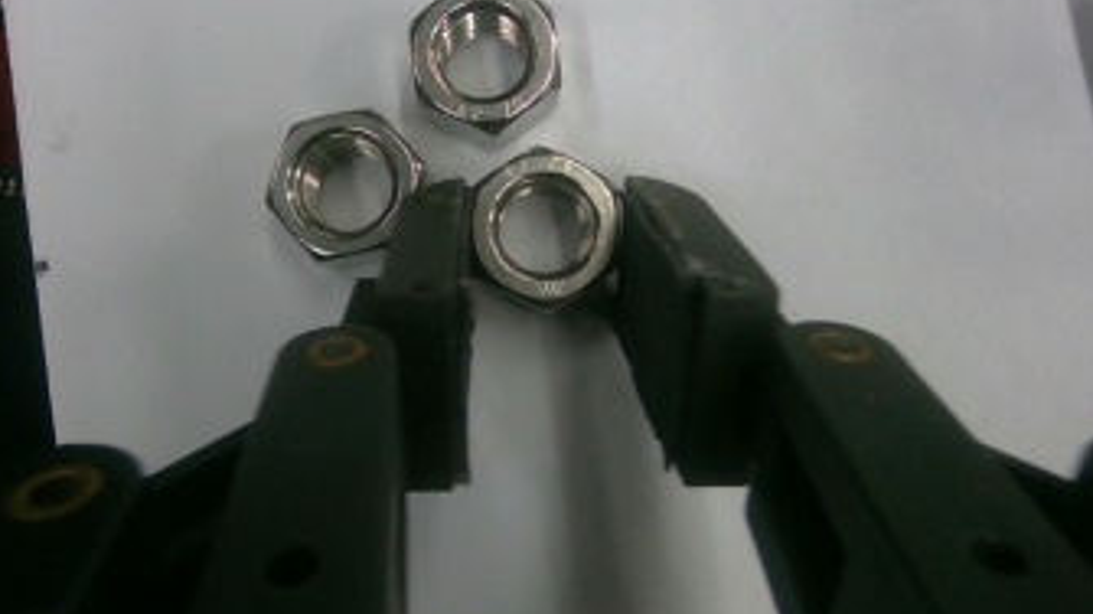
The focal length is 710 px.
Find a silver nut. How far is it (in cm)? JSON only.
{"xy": [344, 138], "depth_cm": 10.2}
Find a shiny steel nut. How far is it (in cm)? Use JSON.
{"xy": [539, 171], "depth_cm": 9.2}
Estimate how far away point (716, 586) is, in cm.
10.6
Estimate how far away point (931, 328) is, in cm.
10.8
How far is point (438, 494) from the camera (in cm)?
10.8
